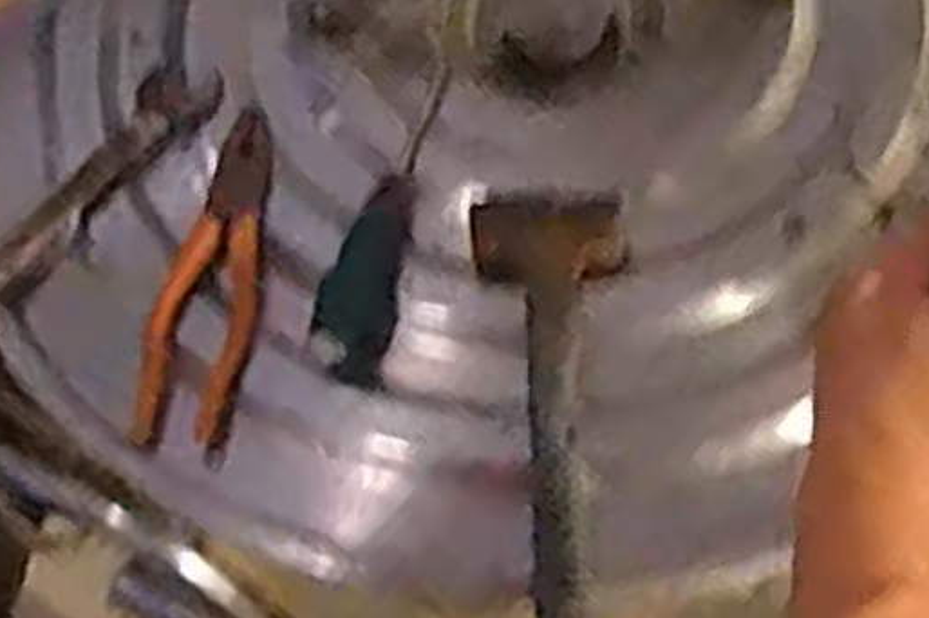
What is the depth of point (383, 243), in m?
0.739
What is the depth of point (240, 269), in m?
0.725
